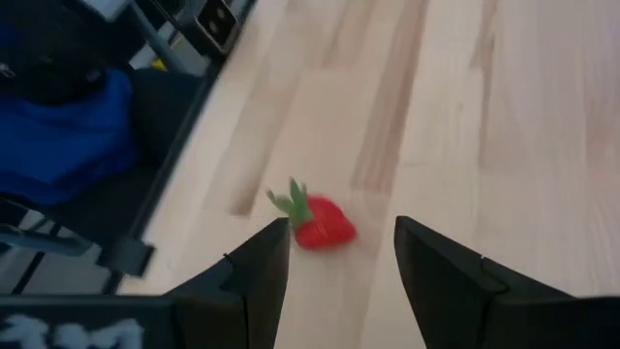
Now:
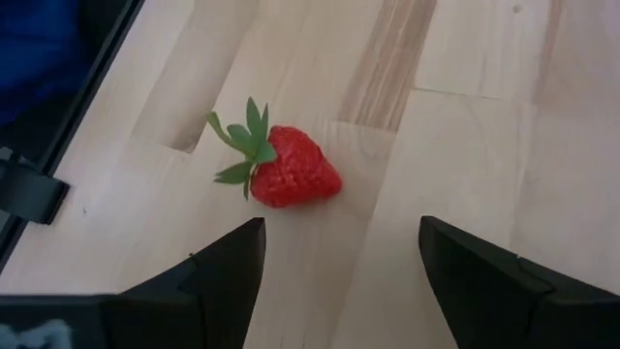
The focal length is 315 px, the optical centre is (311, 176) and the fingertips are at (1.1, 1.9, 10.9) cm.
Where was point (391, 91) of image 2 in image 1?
[384, 166]
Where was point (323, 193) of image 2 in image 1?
[343, 240]
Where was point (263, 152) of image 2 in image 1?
[303, 214]
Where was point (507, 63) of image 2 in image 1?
[459, 142]
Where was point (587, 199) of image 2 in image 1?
[521, 232]
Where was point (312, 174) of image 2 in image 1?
[336, 228]
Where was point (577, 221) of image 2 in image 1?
[517, 247]
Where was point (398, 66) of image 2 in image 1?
[388, 148]
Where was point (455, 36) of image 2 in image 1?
[424, 126]
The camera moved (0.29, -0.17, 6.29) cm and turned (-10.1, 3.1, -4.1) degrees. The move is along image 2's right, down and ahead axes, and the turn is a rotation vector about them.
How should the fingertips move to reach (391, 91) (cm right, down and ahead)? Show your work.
Match in image 1: (384, 166)
Lens distortion: small
With the camera's turn undone = (384, 166) rotated by (10.1, -3.1, 4.1) degrees = (370, 115)
Shift in y = 115 - 91 = 24 px
Pixels from centre = 115 - 176 = -61 px
Depth = (focal length · move down - pixels from centre · move ahead) / shift = (315 · (-0.17) - (-61) · 6.29) / 24 = (-53.55 - (-383.69)) / 24 = 330.14 / 24 = 13.8 cm
Right of the camera = (x - centre x) · depth / focal length = (391 - 311) · 13.8 / 315 = 3.5 cm
Down from the camera = (y - centre y) · depth / focal length = (91 - 176) · 13.8 / 315 = -3.7 cm
From the fingertips = (right, down, depth) - fingertips = (3.5, -3.7, 13.8) - (1.1, 1.9, 10.9) = (2.4, -5.6, 2.9) cm
Is that point where the fingertips would close? no
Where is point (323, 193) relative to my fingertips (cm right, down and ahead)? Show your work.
Match in image 1: (343, 240)
Lens distortion: small
With the camera's turn undone = (343, 240) rotated by (10.1, -3.1, 4.1) degrees = (323, 185)
Shift in y = 185 - 193 = -8 px, too small to triangulate
Estimated depth ≈ 12.5 cm
Right of the camera = (x - centre x) · depth / focal length = (323 - 311) · 12.5 / 315 = 0.5 cm
Down from the camera = (y - centre y) · depth / focal length = (193 - 176) · 12.5 / 315 = 0.7 cm
From the fingertips = (right, down, depth) - fingertips = (0.5, 0.7, 12.5) - (1.1, 1.9, 10.9) = (-0.6, -1.2, 1.6) cm
Is that point where the fingertips would close? no
